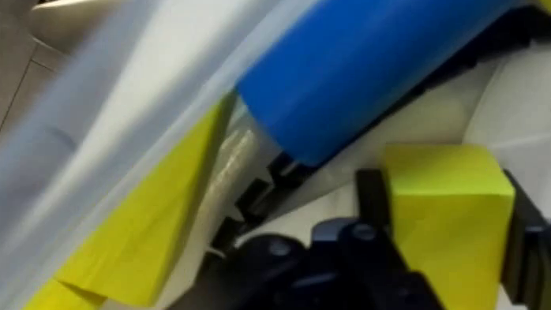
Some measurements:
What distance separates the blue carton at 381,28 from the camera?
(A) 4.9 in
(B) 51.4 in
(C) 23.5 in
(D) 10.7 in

(A)

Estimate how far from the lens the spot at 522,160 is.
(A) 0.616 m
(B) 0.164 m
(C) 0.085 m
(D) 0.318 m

(B)

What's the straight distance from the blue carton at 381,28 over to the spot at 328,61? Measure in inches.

0.5 in

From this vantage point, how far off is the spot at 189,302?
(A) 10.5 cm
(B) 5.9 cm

(A)

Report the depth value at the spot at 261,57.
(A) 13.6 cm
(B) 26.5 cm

(A)

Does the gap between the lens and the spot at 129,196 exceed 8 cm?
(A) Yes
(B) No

(A)

